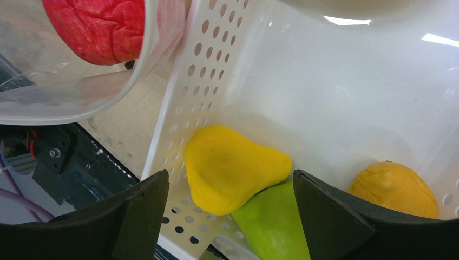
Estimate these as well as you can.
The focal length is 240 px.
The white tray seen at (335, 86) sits 116 millimetres from the gripper's fingertips.
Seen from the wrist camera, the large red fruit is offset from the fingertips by 55 millimetres to the left.
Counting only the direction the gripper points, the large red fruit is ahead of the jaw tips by 18 millimetres.
